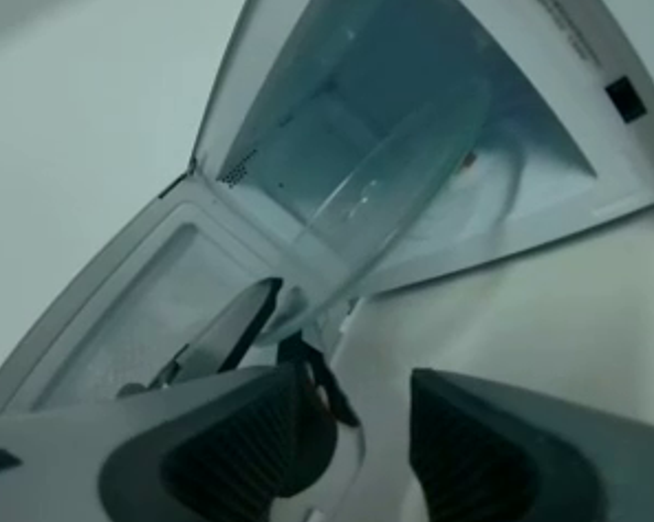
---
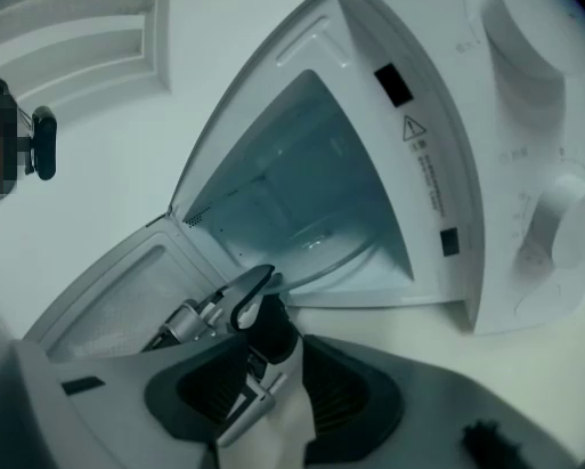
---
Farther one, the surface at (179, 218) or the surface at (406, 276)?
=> The surface at (179, 218)
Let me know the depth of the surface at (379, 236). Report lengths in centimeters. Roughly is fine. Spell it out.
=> Twenty-three centimetres
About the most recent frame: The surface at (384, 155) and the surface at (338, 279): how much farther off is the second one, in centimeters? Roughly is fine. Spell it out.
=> Twelve centimetres
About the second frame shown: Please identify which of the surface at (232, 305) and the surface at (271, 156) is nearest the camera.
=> The surface at (232, 305)
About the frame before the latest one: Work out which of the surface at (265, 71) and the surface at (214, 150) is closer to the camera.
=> The surface at (265, 71)
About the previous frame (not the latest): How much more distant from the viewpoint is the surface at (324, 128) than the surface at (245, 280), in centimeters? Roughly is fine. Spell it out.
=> Nine centimetres
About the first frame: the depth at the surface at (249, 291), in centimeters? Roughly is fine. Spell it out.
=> Twenty-one centimetres
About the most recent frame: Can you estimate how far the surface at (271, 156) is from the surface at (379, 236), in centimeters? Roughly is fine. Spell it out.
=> Twenty-eight centimetres
